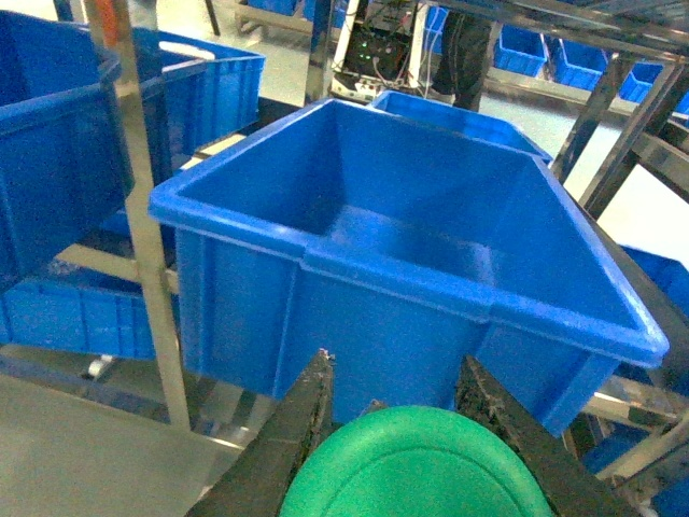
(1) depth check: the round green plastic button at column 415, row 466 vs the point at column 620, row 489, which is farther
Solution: The point at column 620, row 489
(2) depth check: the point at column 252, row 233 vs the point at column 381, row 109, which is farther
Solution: The point at column 381, row 109
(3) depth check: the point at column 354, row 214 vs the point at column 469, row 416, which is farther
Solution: The point at column 354, row 214
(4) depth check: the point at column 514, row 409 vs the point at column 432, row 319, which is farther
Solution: The point at column 432, row 319
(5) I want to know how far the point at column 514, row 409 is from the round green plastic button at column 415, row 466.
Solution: ~2.1 centimetres
